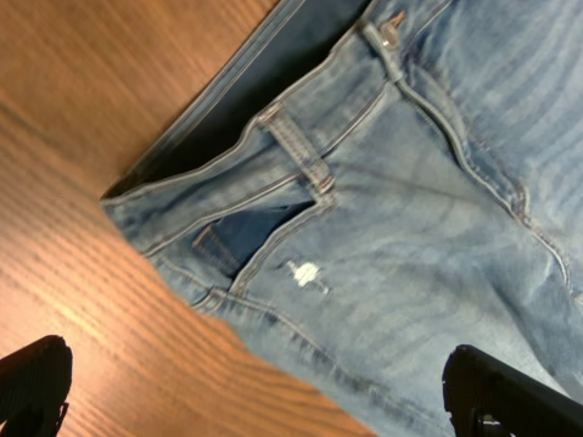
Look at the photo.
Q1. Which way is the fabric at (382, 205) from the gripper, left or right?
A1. That's right.

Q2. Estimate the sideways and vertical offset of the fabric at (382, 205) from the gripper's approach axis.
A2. It's 8.7 cm to the right and 4.2 cm down in the gripper's frame.

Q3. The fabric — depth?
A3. Approximately 28.0 cm.

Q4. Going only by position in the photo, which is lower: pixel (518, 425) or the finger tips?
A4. In the photo, pixel (518, 425) appears lower than the finger tips.

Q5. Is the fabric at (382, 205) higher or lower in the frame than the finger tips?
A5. The fabric at (382, 205) is higher in the frame.

